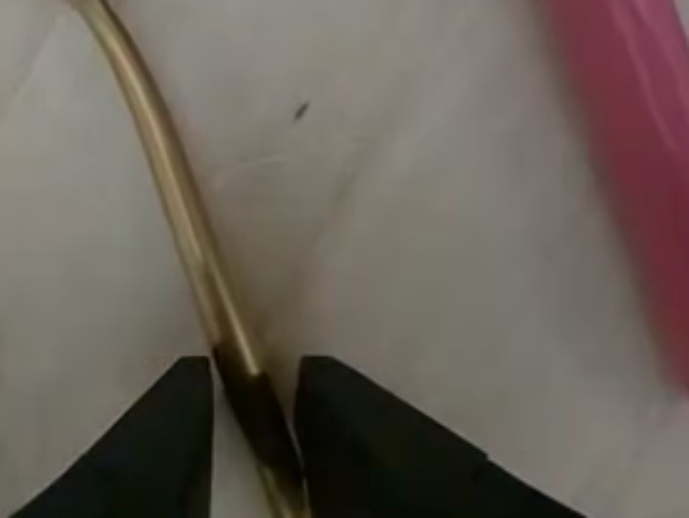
Give me the direct distance from the spot at (43, 262) to the spot at (652, 392). Answer in centimeters. Just the number.
=> 8.1
Could you estimate how far the spot at (545, 83) is from the camera (centimeters)? Just the number.
=> 10.9
Judge whether the spot at (605, 173) lies more than 8 cm away from the camera. Return a boolean.
=> True
I'm wondering how far the spot at (545, 83) is from the spot at (68, 287). Answer in centimeters. Just the number.
=> 6.8
Give me the range from the camera to the spot at (43, 262). Answer in centimeters. Just the number.
=> 10.5
I need to know if the spot at (468, 364) is closer than 14 cm to the camera. Return a boolean.
=> True
